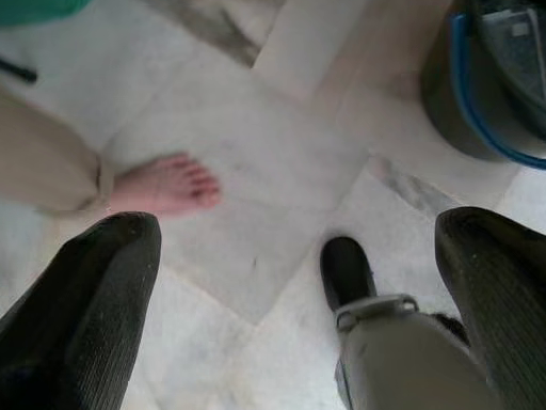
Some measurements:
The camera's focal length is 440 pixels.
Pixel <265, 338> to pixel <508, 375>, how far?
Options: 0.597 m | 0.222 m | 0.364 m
0.597 m

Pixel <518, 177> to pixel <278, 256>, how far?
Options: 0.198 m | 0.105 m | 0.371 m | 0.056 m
0.371 m

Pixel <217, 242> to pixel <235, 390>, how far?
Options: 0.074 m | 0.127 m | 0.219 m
0.219 m

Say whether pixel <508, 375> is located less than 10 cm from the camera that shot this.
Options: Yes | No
Yes

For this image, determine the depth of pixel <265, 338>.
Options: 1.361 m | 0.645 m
0.645 m

